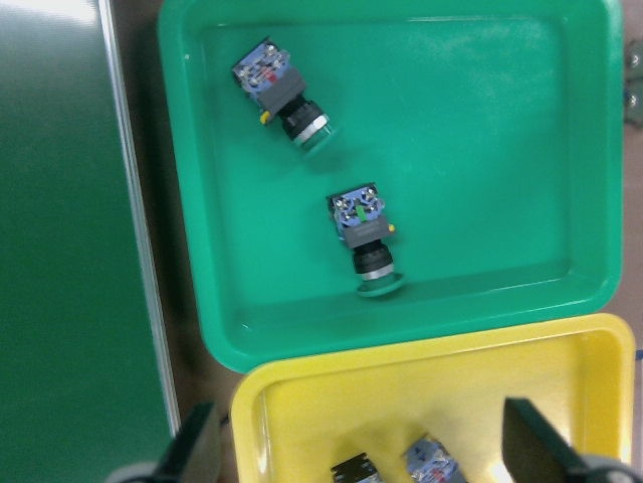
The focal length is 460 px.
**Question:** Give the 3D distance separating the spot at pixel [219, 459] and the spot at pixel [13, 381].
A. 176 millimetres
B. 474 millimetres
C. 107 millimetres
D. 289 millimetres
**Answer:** A.

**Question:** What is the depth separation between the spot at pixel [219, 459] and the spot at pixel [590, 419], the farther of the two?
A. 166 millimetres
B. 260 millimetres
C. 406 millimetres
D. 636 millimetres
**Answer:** B.

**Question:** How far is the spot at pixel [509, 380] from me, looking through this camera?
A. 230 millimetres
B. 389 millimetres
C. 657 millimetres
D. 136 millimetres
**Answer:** B.

